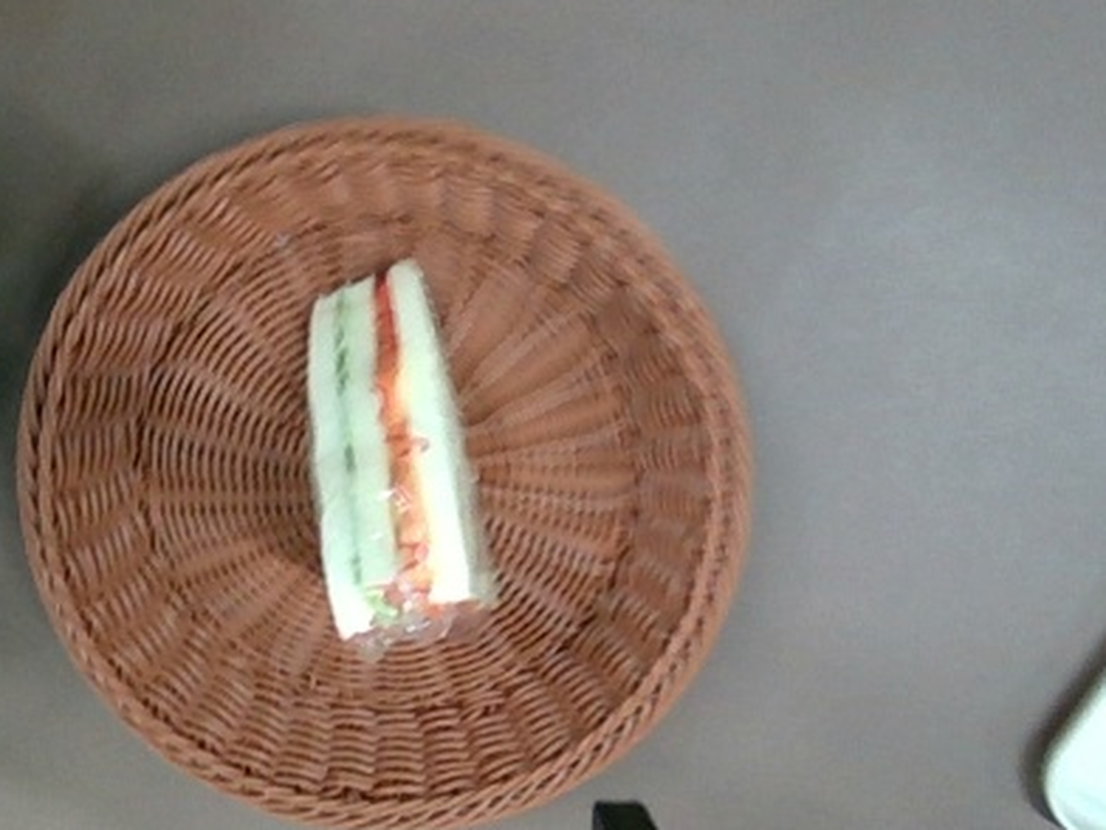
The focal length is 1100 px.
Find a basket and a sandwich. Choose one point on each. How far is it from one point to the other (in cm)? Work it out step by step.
Basket: at (148, 614), depth ≈ 48.7 cm
Sandwich: at (399, 486), depth ≈ 38.5 cm
Difference in the image plane ≈ 12.8 cm
Depth difference = 48.7 − 38.5 = 10.2 cm
Distance = √(difference in the image plane² + depth difference²) = √(12.8² + 10.2²) = 16.4 cm
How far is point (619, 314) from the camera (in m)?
0.437
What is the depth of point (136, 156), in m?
0.469
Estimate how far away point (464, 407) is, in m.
0.467
